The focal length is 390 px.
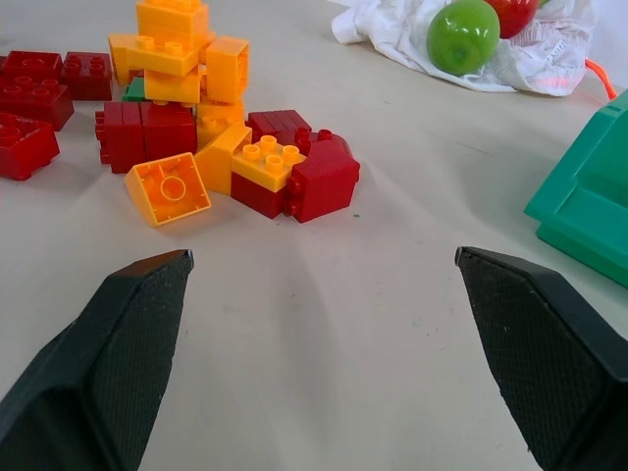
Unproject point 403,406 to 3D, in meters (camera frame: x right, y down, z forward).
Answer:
(0.035, 0.063, 0.142)

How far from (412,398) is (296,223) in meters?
0.109

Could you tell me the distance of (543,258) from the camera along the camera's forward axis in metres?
0.226

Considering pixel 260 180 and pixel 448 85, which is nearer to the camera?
pixel 260 180

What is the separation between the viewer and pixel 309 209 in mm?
214

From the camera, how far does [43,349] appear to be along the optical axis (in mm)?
60

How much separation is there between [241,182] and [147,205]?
0.051m

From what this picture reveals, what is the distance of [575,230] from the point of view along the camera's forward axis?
21.6 centimetres

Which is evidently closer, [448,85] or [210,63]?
[210,63]

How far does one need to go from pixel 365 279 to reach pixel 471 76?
354 millimetres

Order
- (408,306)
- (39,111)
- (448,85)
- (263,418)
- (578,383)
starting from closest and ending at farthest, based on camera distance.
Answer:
(578,383)
(263,418)
(408,306)
(39,111)
(448,85)

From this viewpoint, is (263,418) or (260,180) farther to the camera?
(260,180)

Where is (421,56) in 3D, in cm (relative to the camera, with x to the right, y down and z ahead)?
(13.2, -21.2, 45.6)

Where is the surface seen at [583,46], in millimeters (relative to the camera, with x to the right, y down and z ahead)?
(351, -243, 492)

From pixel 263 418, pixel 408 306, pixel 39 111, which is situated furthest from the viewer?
pixel 39 111

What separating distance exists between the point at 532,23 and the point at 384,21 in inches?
7.47

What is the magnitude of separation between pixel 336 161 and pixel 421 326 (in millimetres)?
100

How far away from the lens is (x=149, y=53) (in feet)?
0.671

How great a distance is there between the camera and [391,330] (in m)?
0.169

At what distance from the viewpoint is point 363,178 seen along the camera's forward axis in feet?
0.859

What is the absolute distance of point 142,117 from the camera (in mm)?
216

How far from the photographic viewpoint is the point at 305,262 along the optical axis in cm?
19.4

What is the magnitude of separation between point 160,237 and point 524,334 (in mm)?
167
